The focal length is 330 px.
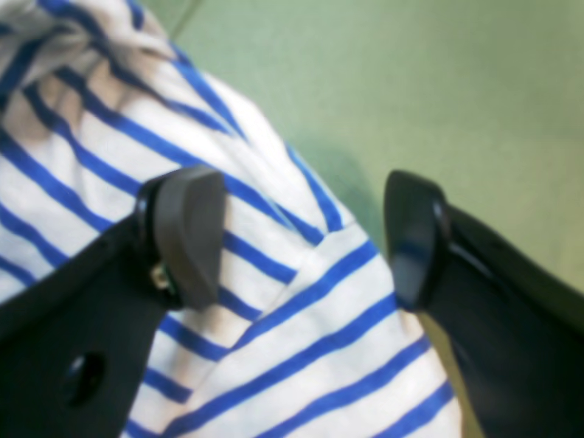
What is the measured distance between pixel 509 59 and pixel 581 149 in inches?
1.75

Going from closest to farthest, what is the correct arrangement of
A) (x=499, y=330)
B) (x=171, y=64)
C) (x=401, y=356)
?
(x=499, y=330) < (x=401, y=356) < (x=171, y=64)

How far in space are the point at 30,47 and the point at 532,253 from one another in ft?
0.63

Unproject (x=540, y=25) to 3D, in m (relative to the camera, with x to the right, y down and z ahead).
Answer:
(0.099, -0.078, 0.129)

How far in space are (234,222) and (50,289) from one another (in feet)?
0.21

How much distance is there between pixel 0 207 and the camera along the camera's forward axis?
0.427 ft

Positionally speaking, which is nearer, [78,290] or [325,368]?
[78,290]

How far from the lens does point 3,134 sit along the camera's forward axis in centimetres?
13.2

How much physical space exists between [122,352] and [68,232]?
0.08m

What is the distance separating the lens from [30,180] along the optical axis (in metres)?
0.13

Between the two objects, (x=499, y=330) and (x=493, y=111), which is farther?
(x=493, y=111)

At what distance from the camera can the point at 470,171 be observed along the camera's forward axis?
12.5cm

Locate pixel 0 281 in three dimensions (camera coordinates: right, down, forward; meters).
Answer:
(-0.113, 0.024, 0.132)

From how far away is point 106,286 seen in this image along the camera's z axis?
0.07 m

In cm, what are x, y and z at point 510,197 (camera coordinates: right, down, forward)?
(8.3, -0.8, 12.3)

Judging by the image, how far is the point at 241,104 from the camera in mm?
131

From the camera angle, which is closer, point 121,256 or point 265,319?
point 121,256

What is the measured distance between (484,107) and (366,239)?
70 mm

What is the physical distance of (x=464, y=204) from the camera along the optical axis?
0.12 meters

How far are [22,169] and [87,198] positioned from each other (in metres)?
0.03

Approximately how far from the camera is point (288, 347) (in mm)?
118

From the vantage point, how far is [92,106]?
4.92 inches

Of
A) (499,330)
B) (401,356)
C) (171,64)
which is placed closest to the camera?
(499,330)
